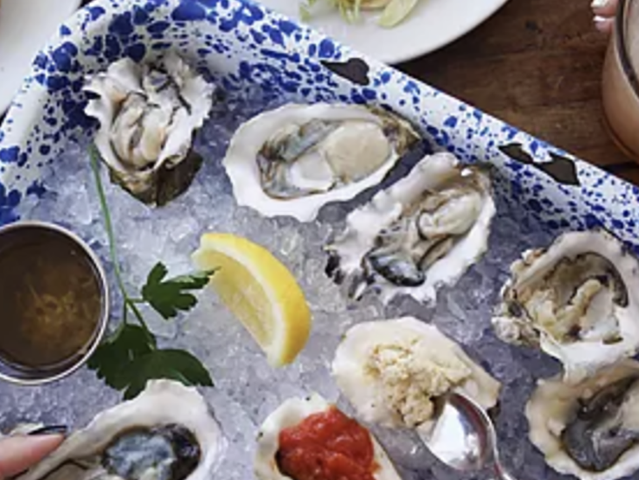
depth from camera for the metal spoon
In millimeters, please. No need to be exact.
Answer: 673
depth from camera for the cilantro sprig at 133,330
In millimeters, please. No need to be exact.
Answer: 667
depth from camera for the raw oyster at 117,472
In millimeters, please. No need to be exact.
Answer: 670
